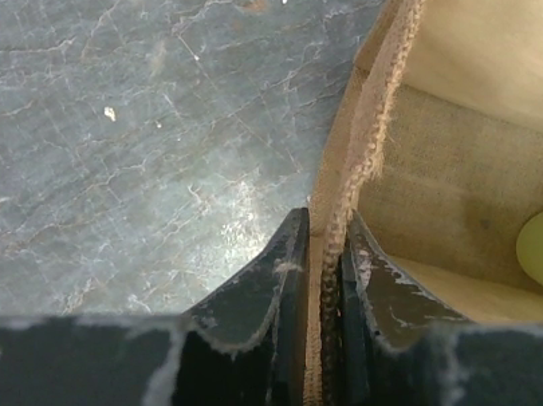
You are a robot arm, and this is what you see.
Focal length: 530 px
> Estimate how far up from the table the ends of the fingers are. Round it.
The tips are 0.22 m up.
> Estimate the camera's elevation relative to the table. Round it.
It's 0.37 m up.
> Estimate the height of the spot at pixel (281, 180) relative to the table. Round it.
Its height is 0.00 m.
